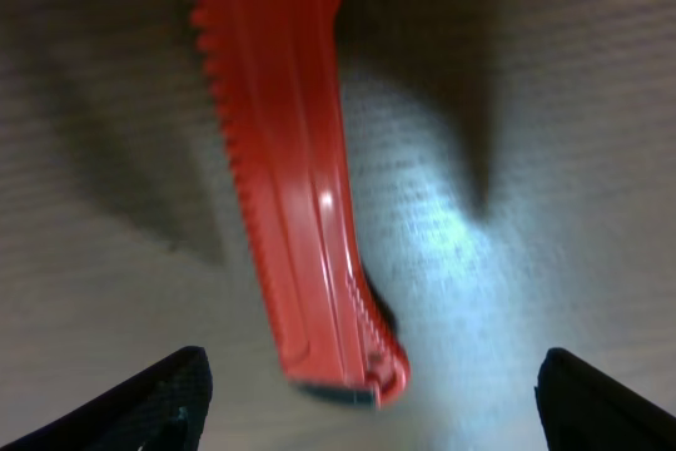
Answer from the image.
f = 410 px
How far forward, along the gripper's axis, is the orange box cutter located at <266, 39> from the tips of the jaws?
0.7 centimetres forward.
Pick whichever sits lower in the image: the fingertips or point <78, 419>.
Point <78, 419> is lower in the image.
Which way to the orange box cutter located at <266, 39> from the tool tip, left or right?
That's left.
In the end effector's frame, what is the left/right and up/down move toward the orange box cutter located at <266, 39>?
You'd move 1.7 centimetres left and 7.0 centimetres up.
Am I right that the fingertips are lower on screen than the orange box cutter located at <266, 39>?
Yes.
